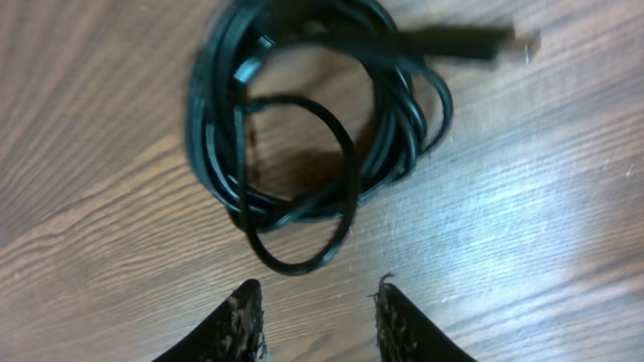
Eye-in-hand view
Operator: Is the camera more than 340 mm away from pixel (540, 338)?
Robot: no
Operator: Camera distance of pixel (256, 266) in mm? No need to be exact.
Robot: 212
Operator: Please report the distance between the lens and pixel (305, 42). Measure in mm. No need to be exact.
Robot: 141
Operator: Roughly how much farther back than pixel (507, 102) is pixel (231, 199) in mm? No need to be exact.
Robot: 25
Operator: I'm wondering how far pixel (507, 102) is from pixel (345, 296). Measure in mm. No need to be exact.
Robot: 143
